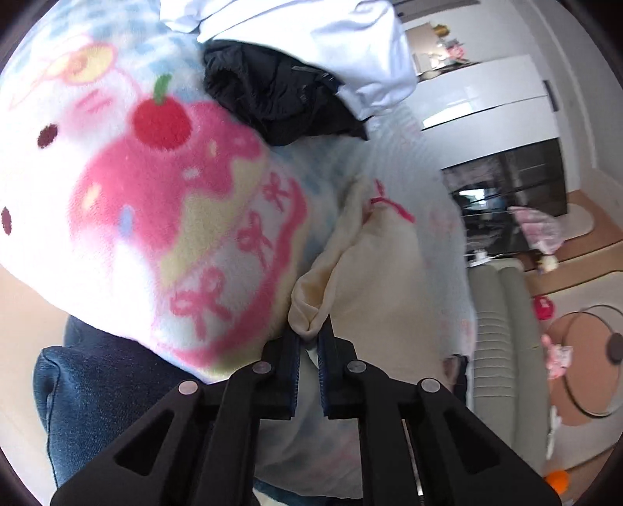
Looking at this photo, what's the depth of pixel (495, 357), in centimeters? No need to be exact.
Estimated at 89 cm.
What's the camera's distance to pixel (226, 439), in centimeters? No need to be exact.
Looks like 5 cm.
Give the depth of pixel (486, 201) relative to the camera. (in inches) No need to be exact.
Its depth is about 74 in.
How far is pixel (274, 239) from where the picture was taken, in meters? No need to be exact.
Depth: 0.11 m.
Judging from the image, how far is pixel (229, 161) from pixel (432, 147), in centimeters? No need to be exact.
I get 230 cm.
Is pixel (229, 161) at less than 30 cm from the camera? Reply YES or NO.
YES
